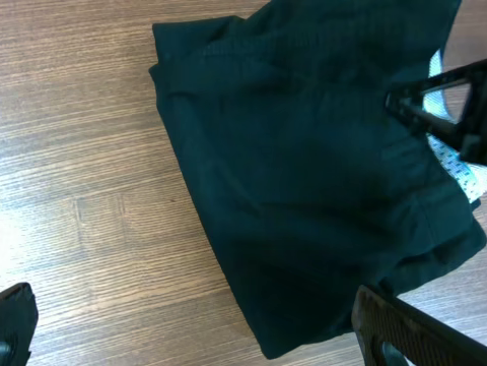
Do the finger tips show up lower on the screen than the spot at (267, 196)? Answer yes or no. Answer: Yes.
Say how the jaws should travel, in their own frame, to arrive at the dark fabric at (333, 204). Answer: 12.6 cm right; 7.9 cm down; 19.3 cm forward.
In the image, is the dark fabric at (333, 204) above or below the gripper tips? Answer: Above.
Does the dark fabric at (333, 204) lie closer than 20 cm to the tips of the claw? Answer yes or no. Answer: No.
